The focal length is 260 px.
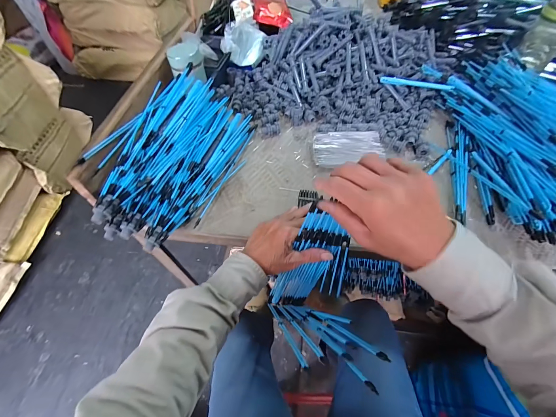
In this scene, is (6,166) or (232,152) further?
(6,166)

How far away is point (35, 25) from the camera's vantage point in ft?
5.49

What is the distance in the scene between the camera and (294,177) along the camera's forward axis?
0.48m

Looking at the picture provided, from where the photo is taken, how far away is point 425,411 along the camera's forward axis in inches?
32.41

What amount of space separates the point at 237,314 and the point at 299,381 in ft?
2.54

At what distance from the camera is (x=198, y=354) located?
282 millimetres

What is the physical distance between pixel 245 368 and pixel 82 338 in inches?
35.98

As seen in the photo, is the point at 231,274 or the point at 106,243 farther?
the point at 106,243

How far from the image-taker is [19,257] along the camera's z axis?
3.700ft

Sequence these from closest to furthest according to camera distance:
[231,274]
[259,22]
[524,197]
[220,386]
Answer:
[231,274], [524,197], [220,386], [259,22]

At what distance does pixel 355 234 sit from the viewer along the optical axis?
0.25 metres

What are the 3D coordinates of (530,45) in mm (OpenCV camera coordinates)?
(504, -326, 528)

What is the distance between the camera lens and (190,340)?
0.28 m

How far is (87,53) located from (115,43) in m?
0.21

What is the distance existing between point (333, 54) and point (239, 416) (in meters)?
0.71

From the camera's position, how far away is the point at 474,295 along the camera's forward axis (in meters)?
0.22

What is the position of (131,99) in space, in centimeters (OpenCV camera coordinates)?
(-26.0, -19.4, 46.5)

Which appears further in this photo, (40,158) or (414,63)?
(40,158)

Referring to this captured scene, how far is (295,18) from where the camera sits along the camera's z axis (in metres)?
0.69

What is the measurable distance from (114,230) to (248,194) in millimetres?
212

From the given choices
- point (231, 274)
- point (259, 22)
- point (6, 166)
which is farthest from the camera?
point (6, 166)

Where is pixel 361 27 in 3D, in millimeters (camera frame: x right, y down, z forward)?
(179, -389, 565)

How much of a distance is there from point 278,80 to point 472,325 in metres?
0.55
